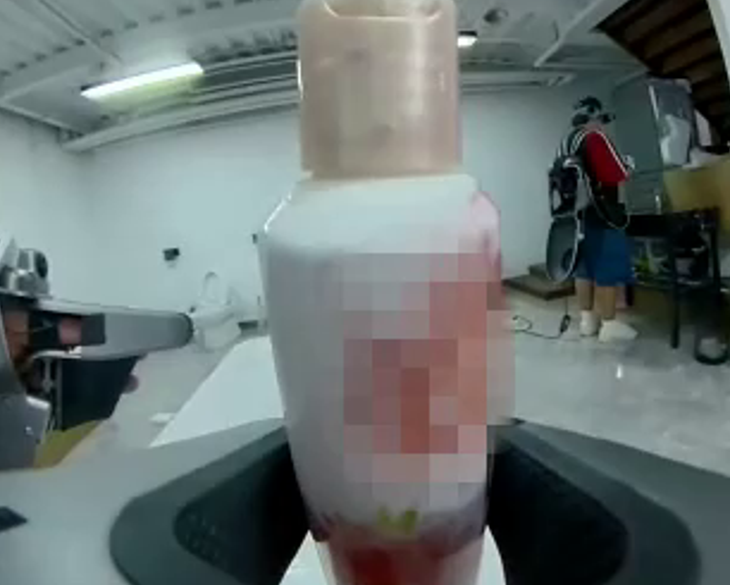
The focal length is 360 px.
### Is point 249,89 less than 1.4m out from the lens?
No.

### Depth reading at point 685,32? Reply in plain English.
That's 2.04m.

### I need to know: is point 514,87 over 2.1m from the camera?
Yes.

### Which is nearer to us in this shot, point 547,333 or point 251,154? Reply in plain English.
It looks like point 547,333 is nearer.

